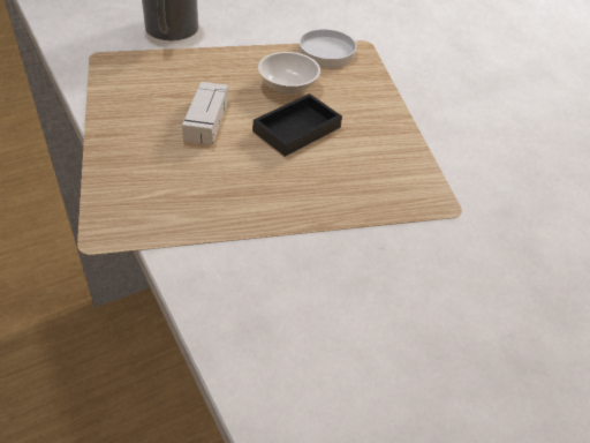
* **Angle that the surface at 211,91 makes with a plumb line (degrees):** 90 deg
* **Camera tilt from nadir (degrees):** 44 deg
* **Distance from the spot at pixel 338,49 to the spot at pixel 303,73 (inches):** 4 in
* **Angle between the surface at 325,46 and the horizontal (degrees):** 0 deg
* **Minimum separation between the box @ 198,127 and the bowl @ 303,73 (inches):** 2 in
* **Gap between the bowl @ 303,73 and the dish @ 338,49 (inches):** 1 in
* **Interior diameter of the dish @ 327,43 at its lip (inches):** 3 in
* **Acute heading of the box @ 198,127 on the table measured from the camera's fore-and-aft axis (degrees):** 4 deg
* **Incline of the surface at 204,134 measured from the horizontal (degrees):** 89 deg
